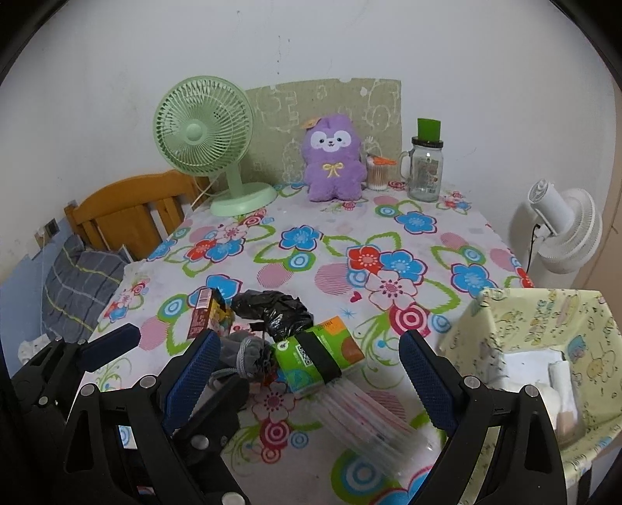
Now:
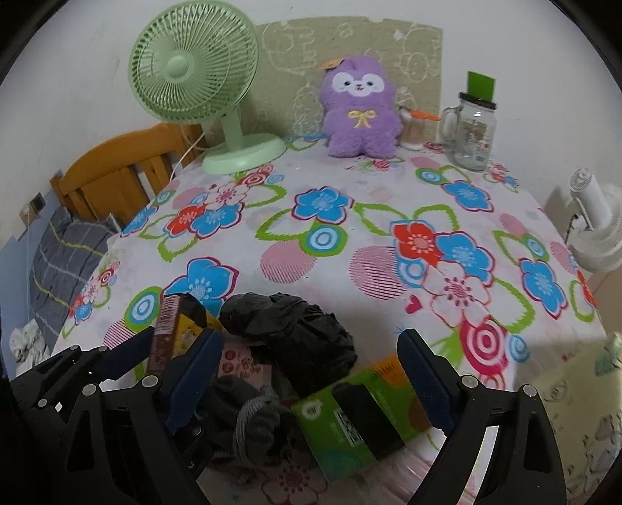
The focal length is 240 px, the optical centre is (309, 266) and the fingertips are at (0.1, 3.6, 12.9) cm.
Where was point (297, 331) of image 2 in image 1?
[277, 305]
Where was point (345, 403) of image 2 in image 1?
[302, 342]
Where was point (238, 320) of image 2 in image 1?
[243, 304]
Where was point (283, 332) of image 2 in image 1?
[269, 304]
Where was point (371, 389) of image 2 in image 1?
[317, 334]
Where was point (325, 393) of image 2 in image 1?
[291, 337]
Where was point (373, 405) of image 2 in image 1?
[319, 344]
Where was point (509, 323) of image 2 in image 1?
[432, 307]
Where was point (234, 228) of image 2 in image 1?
[238, 256]
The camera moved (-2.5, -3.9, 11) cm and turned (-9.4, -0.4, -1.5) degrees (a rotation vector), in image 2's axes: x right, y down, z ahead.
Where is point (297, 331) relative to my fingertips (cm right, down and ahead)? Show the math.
Match in image 1: (277, 305)
Lens distortion: small
Corrected for the turn = (277, 305) rotated by (9.4, 0.4, 1.5) degrees = (279, 264)
Shift in y = 264 - 331 = -67 px
Pixels from centre = 264 - 266 = -2 px
Depth = (focal length * move down - pixels from centre * move ahead) / shift = (240 * (-3.9) - (-2) * 11) / (-67) = (-936 - (-22)) / (-67) = -914 / (-67) = 13.6 cm
Right of the camera = (x - centre x) * depth / focal length = (297 - 309) * 13.6 / 240 = -0.7 cm
Down from the camera = (y - centre y) * depth / focal length = (331 - 266) * 13.6 / 240 = 3.7 cm
Offset = (right, down, depth) - fingertips = (-0.7, 3.7, 13.6) - (0.1, 3.6, 12.9) = (-0.8, 0.1, 0.7) cm
Between the fingers? maybe
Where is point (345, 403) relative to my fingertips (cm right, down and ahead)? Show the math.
Match in image 1: (302, 342)
Lens distortion: too large to triangulate
Estimated depth ~ 11.2 cm
Right of the camera ~ 1.9 cm
Down from the camera ~ 7.3 cm
Offset = (right, down, depth) - fingertips = (1.9, 7.3, 11.2) - (0.1, 3.6, 12.9) = (1.8, 3.7, -1.7) cm
Between the fingers? no
